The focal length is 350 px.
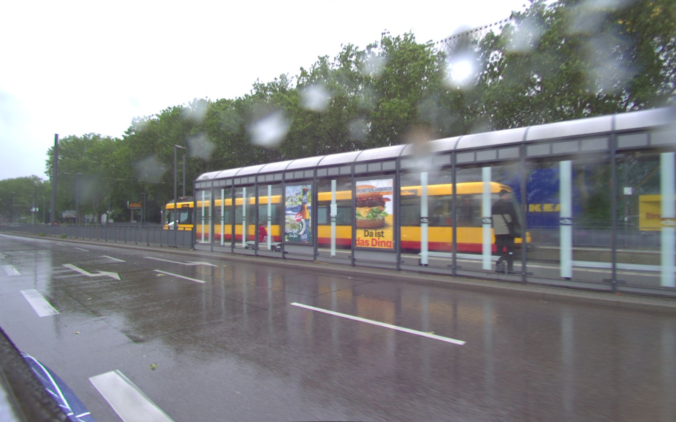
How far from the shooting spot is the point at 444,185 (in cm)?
1473

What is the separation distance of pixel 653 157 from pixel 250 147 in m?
45.2

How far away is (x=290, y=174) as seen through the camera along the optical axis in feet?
36.2

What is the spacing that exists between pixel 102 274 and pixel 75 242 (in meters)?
17.1

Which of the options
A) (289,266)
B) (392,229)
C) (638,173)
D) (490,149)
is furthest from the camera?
(289,266)

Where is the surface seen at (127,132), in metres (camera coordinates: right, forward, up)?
(-28.58, 48.89, 10.53)

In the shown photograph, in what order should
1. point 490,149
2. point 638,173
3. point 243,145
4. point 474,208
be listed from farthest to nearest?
point 243,145 → point 474,208 → point 490,149 → point 638,173

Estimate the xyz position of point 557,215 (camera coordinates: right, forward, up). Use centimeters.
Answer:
(415, 648, -10)

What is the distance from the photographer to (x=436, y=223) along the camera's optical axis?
14736 millimetres

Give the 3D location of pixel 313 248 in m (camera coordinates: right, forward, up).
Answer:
(-0.58, 10.35, -1.10)

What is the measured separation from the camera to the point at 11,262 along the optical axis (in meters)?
12.8

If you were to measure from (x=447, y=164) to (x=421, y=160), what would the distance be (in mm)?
646

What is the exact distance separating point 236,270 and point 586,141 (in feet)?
35.2

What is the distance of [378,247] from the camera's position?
349 inches

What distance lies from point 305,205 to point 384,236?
282 cm

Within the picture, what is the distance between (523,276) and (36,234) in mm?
39790

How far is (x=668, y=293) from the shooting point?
218 inches

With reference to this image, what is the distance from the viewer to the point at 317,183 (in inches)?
408

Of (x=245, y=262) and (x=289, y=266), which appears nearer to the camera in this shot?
(x=289, y=266)

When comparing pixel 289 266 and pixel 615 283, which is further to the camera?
pixel 289 266

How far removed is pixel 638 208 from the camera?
5.78 m

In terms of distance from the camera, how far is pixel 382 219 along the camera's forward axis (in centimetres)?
880

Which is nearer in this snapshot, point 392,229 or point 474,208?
point 392,229
